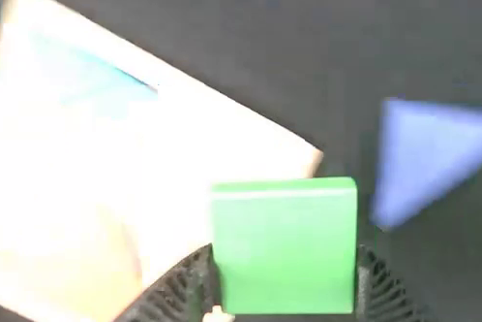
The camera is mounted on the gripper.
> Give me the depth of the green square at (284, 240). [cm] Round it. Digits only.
12
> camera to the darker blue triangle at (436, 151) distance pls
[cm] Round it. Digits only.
17
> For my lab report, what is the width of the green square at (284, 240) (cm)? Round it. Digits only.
4
